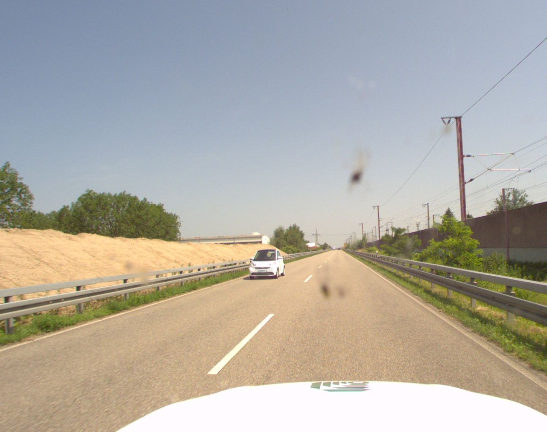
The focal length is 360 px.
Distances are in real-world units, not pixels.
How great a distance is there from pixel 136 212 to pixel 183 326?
36.8m

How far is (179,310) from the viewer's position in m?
9.74

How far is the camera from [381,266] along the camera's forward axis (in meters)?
24.8

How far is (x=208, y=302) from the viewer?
11.0m

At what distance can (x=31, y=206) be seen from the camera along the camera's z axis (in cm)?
3115

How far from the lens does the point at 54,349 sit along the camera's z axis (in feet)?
20.8

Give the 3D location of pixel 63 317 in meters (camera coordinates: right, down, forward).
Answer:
(-4.30, 2.14, 8.27)

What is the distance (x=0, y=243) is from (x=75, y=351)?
32.4 feet

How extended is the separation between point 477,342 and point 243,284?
39.6ft

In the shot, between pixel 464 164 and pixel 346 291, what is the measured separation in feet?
67.2

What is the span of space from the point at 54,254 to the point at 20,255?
1.56 meters

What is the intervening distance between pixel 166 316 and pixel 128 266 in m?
10.0

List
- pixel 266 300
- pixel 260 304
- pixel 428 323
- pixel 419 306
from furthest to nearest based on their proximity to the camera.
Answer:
pixel 266 300 > pixel 260 304 > pixel 419 306 > pixel 428 323

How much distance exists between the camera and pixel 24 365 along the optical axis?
5447 mm

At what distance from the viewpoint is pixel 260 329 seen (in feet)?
22.3

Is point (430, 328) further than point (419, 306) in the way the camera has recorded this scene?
No

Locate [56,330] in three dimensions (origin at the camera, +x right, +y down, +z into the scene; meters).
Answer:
(-4.24, 2.30, 7.88)

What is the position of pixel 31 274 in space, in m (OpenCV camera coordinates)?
(-7.40, 1.90, 12.64)

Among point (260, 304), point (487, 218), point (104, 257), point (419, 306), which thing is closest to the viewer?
point (419, 306)

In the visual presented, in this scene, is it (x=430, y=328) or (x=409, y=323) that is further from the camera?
(x=409, y=323)

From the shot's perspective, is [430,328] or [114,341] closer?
[430,328]

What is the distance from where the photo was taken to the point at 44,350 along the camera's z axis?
625 centimetres

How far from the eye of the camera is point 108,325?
8196mm
